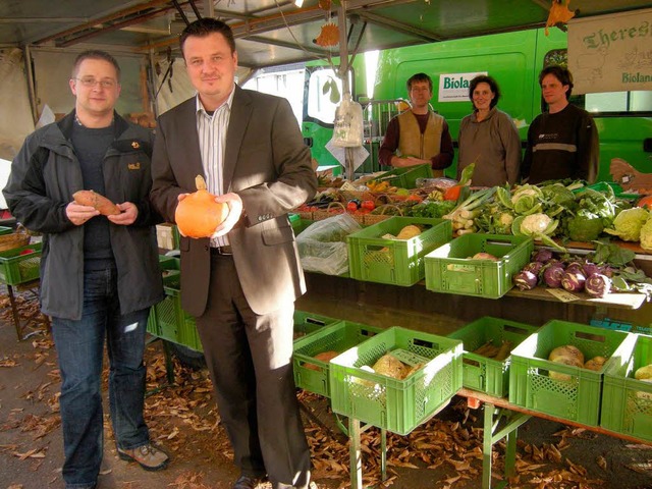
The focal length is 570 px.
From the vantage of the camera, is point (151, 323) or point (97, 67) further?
point (151, 323)

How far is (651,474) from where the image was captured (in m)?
3.17

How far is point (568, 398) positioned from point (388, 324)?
162cm

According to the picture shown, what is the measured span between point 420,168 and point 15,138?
4762mm

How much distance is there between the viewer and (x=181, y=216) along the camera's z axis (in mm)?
2244

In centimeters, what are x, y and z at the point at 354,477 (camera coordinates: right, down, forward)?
(14, 119, 289)

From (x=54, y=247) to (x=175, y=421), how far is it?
175 centimetres

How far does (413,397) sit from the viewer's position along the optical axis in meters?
2.47

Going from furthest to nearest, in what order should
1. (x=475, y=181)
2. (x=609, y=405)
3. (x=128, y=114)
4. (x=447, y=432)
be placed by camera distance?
(x=128, y=114) > (x=475, y=181) > (x=447, y=432) > (x=609, y=405)

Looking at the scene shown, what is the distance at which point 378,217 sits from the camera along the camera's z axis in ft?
13.1

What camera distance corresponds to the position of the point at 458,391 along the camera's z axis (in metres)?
2.88

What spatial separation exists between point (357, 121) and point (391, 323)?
7.40 ft

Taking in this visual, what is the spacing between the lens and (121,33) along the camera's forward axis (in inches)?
274

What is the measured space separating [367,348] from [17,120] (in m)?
5.78

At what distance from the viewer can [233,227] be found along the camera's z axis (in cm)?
252

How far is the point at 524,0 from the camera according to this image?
17.5ft

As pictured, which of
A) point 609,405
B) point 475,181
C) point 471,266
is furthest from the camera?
point 475,181

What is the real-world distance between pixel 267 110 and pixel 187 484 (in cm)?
222

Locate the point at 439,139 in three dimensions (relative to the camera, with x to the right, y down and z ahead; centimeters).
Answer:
(126, -117, 628)

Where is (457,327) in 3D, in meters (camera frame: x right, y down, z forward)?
(0.87, 0.55, 3.71)

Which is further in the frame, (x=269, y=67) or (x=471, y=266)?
(x=269, y=67)

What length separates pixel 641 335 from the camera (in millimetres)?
2750

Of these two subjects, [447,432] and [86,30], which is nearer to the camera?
[447,432]
